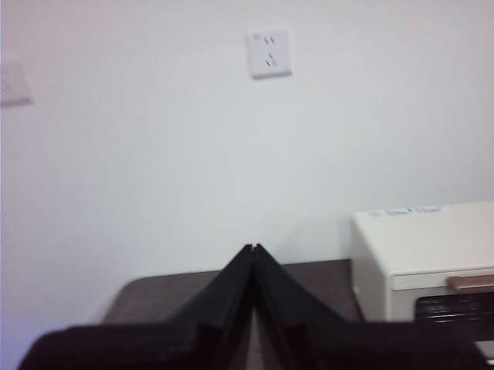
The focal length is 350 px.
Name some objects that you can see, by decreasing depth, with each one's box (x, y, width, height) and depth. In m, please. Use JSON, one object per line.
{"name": "white wall switch", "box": [0, 62, 32, 45], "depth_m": 0.755}
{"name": "white wall switch", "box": [247, 29, 45, 50], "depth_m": 0.735}

